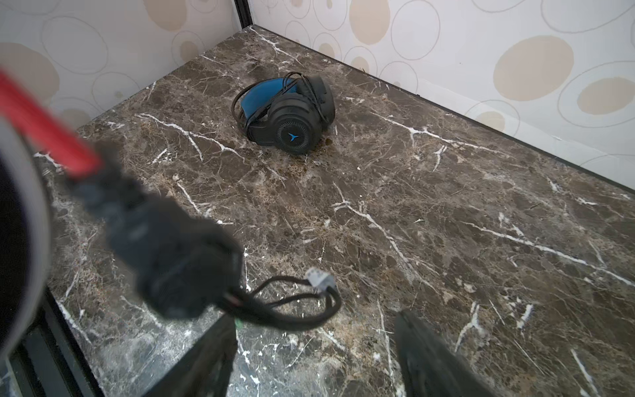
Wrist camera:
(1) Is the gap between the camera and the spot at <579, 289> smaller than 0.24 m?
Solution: No.
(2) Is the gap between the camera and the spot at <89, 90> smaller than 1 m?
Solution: Yes.
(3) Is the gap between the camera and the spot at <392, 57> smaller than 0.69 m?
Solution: Yes.
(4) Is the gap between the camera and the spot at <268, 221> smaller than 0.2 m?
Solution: No.
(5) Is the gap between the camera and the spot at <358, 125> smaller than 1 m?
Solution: Yes.
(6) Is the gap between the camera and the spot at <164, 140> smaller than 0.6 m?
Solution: Yes.
